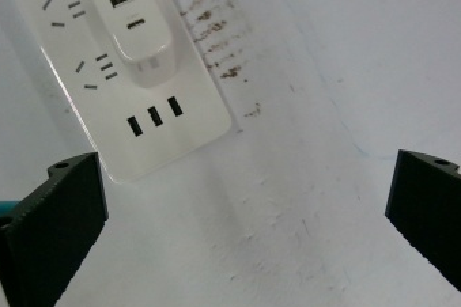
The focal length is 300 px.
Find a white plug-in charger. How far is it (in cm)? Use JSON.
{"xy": [132, 16], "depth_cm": 18.2}
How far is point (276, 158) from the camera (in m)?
0.223
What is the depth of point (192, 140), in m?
0.188
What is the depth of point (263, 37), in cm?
22.0
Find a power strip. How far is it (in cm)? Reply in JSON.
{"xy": [118, 50], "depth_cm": 18.2}
